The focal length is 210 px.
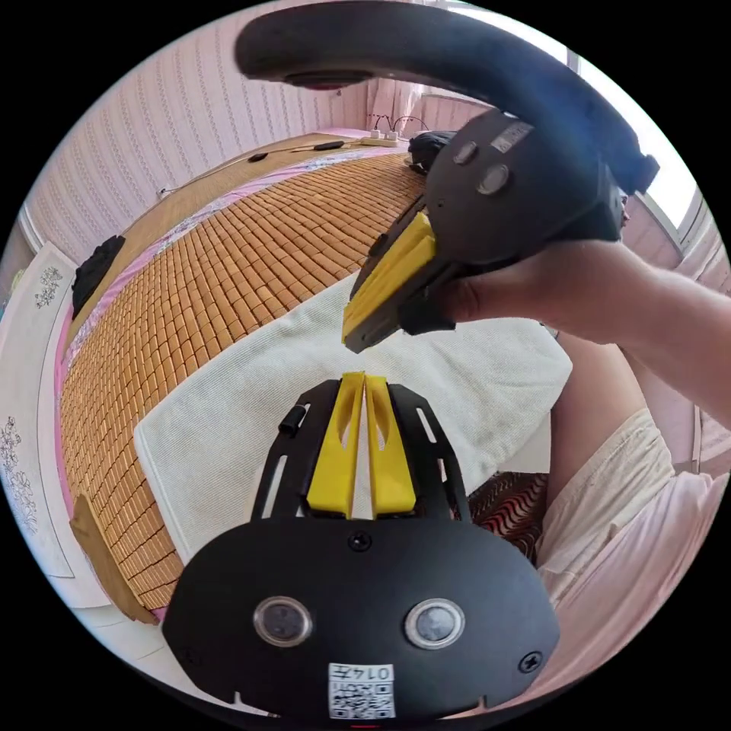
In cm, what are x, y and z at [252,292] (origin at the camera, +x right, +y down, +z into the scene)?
(-20.0, -13.9, 32.4)

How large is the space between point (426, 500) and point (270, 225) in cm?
56.6

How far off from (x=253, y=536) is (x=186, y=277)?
0.549 meters

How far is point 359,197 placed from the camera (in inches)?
17.32

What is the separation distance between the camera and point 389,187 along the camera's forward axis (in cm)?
46.7

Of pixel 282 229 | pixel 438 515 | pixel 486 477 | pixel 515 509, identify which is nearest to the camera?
pixel 438 515

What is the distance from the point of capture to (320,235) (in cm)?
38.0

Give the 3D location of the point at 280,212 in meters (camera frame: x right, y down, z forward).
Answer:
(-0.218, -0.400, 0.419)

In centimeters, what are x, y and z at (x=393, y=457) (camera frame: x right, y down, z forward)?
(0.9, 3.1, 7.5)

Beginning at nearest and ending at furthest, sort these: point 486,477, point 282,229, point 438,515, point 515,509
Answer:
1. point 438,515
2. point 486,477
3. point 515,509
4. point 282,229

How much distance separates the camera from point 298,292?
322 mm

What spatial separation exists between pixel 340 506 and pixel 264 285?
378 mm

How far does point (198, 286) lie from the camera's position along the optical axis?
1.097ft

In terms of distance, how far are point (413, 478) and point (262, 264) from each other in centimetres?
43.2

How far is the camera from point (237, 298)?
1.047 feet

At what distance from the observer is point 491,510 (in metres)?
0.321

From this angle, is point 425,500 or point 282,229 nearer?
point 425,500

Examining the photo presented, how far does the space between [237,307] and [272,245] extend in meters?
0.164

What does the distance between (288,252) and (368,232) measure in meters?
0.163

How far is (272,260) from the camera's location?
13.93 inches

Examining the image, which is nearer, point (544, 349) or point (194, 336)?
point (544, 349)

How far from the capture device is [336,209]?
41.8cm

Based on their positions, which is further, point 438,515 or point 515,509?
point 515,509
